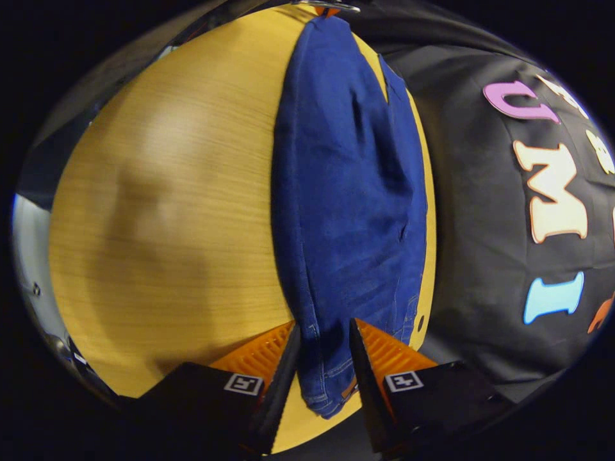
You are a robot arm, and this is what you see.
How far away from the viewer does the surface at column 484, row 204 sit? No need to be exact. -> about 43 cm
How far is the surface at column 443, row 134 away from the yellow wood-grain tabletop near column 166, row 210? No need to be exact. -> about 75 cm
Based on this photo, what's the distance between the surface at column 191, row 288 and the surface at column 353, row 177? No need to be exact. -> about 16 cm
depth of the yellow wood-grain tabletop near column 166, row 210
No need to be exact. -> about 8 cm
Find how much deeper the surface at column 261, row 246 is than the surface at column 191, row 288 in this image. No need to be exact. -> about 3 cm
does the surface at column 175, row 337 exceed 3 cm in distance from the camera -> yes
